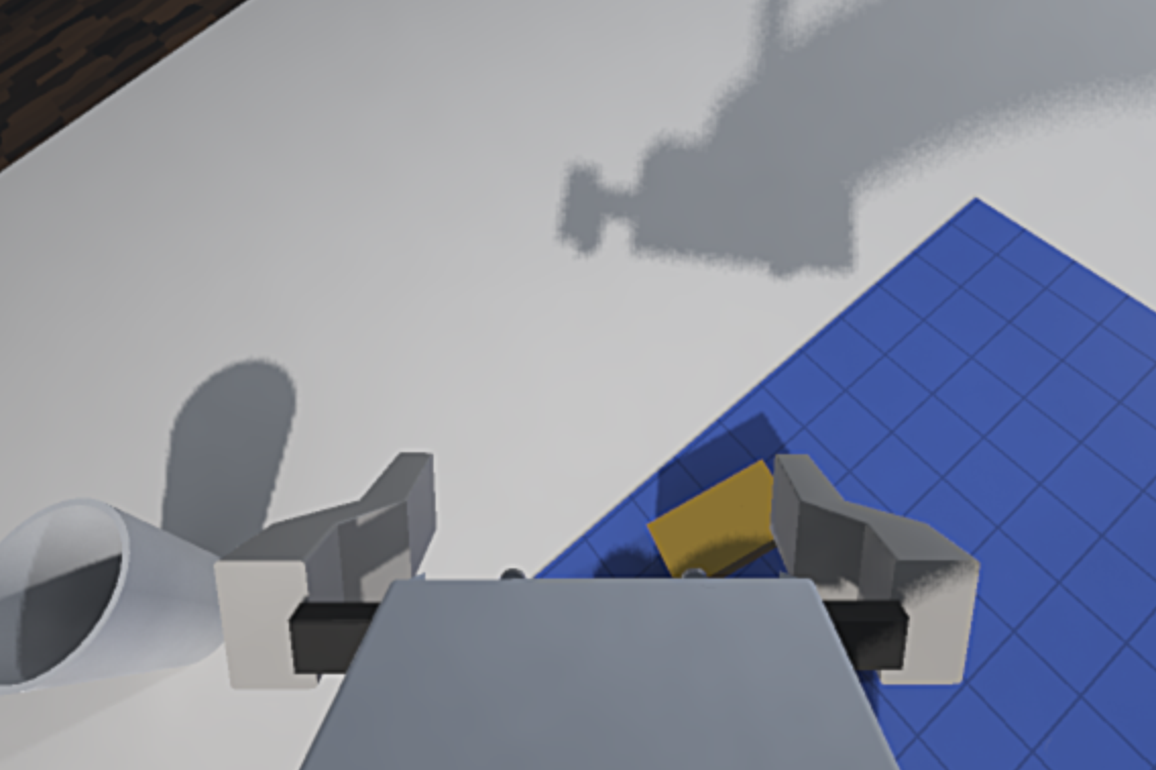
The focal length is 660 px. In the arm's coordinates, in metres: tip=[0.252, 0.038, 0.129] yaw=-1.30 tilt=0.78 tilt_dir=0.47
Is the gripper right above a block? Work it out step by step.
Block: pixel (719, 526)
Going straight down, the gripper lands at: (664, 568)
Gap right in the image ≈ 0.028 m
Gap up in the image ≈ 0.013 m
Image right, in the arm's axes = (cos(yaw), sin(yaw)) = (cos(-1.30), sin(-1.30)) = (0.267, -0.964)
Image up, in the arm's axes = (-sin(yaw), cos(yaw)) = (0.964, 0.267)
Move = gap right × image right + gap up × image up = 0.028 × (0.267, -0.964) + 0.013 × (0.964, 0.267) = (0.020, -0.024) m
New position = tip + move = (0.252, 0.038) + (0.020, -0.024) = (0.272, 0.014) m
Distance to move = √(0.020² + (-0.024)²) = 0.031 m
Lined up (within 0.02 m)? 0.031 ≥ 0.02, so no
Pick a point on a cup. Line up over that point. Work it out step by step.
Cup: pixel (72, 589)
Going straight down, the gripper lands at: (664, 568)
Gap right in the image ≈ -0.263 m
Gap up in the image ≈ -0.006 m
Image right, in the arm's axes = (cos(yaw), sin(yaw)) = (cos(-1.30), sin(-1.30)) = (0.267, -0.964)
Image up, in the arm's axes = (-sin(yaw), cos(yaw)) = (0.964, 0.267)
Move = gap right × image right + gap up × image up = -0.263 × (0.267, -0.964) + (-0.006) × (0.964, 0.267) = (-0.076, 0.252) m
New position = tip + move = (0.252, 0.038) + (-0.076, 0.252) = (0.176, 0.290) m
Distance to move = √((-0.076)² + 0.252²) = 0.263 m
Lined up before the move (within 0.02 m)? 0.263 ≥ 0.02, so no
